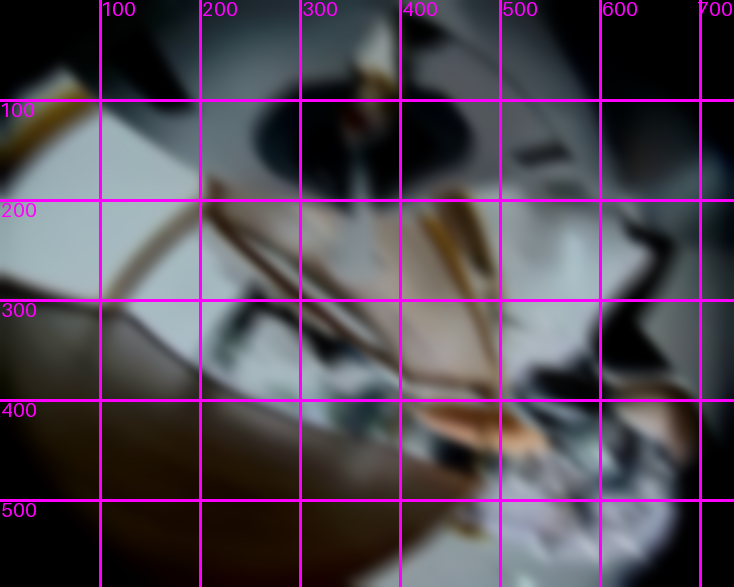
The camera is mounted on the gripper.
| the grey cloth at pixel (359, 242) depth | 0.097 m |
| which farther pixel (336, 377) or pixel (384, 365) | pixel (336, 377) |
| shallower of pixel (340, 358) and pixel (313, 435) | pixel (313, 435) |
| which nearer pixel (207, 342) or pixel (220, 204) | pixel (220, 204) |
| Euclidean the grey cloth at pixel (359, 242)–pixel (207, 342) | 0.434 m |
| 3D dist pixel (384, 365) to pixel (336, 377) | 0.261 m |
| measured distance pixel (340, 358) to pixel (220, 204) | 0.534 m |
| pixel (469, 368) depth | 0.313 m |
